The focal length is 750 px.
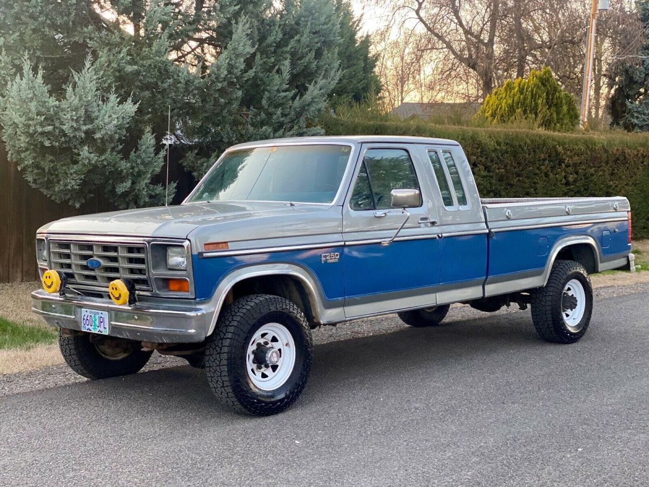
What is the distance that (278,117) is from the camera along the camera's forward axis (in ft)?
34.3

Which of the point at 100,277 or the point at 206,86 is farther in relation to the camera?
the point at 206,86

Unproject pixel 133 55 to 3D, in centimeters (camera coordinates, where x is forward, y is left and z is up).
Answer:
(956, 242, 238)

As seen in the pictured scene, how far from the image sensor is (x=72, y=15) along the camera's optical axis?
9492 millimetres

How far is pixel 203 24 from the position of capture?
33.7ft

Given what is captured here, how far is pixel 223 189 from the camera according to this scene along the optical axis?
264 inches

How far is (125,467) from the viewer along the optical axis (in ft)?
14.3

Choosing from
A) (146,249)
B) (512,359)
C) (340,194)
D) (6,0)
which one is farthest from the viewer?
(6,0)

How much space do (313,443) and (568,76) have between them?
24.1 m

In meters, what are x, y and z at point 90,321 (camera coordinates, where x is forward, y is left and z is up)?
(5.39, 1.67, -0.56)

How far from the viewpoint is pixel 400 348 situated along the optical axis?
7672mm

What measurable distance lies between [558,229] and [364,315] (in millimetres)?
2838

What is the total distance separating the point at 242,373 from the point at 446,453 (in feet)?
4.93

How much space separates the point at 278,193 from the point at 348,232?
785 mm

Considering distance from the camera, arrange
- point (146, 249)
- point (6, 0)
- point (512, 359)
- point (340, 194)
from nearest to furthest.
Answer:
point (146, 249)
point (340, 194)
point (512, 359)
point (6, 0)

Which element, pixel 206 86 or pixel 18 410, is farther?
pixel 206 86

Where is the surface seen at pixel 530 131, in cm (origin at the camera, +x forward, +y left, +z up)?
(1538, -421, 229)

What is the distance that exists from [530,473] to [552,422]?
39.3 inches

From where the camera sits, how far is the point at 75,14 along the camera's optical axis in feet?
31.7

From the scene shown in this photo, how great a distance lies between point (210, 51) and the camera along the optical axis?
10.7 metres

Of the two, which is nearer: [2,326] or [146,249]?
[146,249]

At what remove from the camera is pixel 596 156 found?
16812 mm

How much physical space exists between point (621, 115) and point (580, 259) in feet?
71.0
